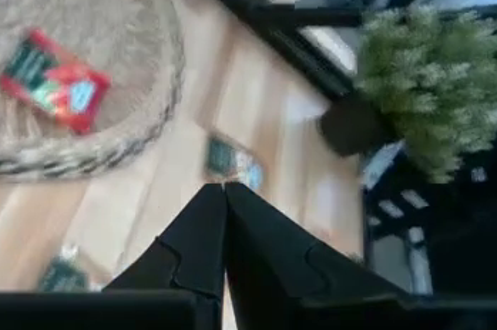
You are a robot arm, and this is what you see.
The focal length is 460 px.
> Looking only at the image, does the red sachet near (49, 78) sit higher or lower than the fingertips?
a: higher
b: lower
a
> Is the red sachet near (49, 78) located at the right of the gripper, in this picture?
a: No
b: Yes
a
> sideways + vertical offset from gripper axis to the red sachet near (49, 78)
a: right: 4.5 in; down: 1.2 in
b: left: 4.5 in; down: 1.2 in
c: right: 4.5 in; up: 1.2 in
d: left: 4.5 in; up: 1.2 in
b
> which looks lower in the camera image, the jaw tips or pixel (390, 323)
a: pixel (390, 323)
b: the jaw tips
a
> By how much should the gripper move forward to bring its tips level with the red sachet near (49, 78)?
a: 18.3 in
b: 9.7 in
b
